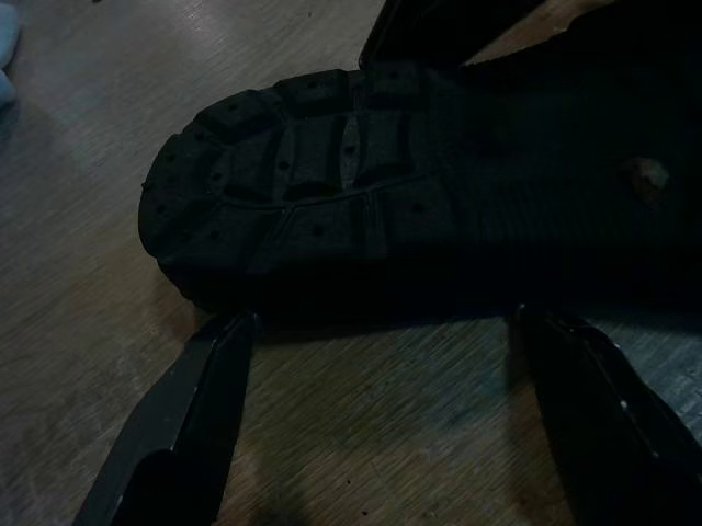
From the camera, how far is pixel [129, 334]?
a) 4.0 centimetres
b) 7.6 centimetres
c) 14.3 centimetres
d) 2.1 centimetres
c
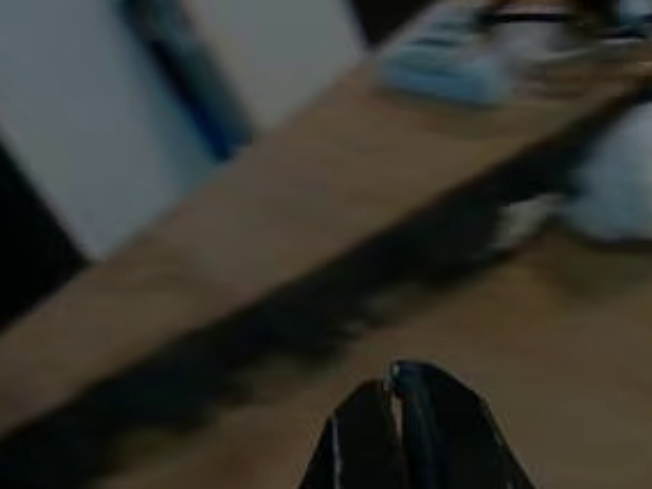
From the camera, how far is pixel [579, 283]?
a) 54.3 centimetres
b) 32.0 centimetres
b
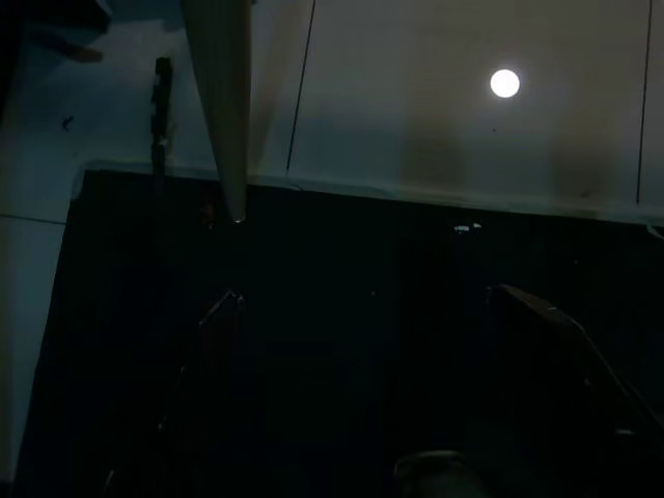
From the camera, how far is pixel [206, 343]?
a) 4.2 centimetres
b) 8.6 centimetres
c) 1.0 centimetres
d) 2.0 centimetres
b
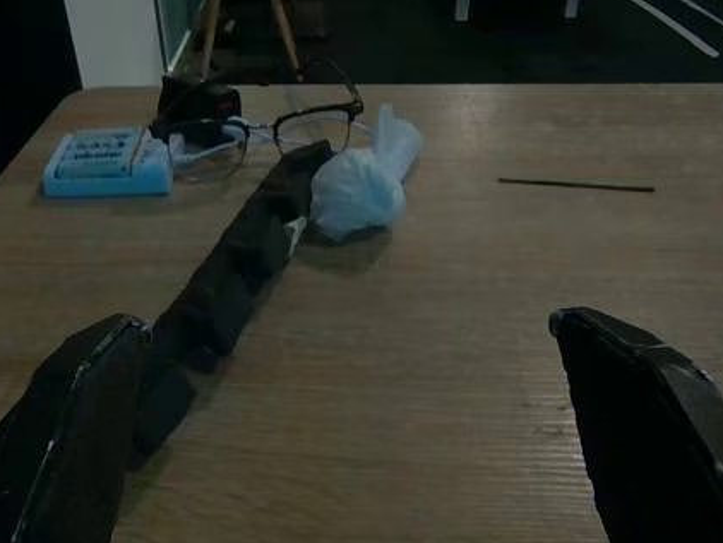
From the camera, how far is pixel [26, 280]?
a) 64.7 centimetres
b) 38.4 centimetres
b
